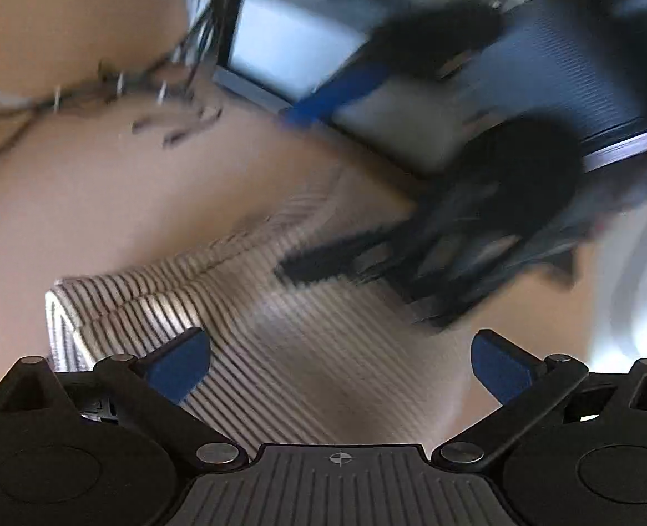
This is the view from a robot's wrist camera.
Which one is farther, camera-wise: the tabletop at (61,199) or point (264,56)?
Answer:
point (264,56)
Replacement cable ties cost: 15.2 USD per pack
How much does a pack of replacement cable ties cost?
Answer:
15.2 USD
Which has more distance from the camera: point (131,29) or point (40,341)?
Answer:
point (131,29)
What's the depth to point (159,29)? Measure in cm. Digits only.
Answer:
37.7
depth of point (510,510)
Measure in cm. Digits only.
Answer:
4.8
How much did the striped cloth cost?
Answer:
Can't tell from the photo.
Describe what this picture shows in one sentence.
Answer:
A gripper camera looks down at a striped cloth on a tan surface, with a blurry black mechanical or gloved hand reaching over it and dark cables and a laptop-like device behind.
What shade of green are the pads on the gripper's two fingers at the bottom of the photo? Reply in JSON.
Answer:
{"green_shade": null, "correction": "The pads are blue, not green."}
